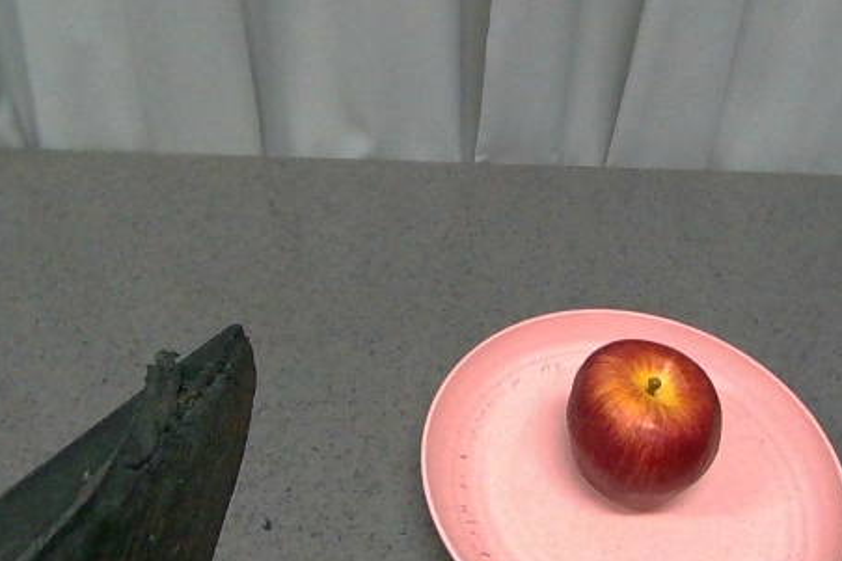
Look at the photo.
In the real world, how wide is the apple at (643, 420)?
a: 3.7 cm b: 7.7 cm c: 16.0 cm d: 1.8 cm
b
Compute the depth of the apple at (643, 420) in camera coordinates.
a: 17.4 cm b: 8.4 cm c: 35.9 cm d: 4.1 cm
c
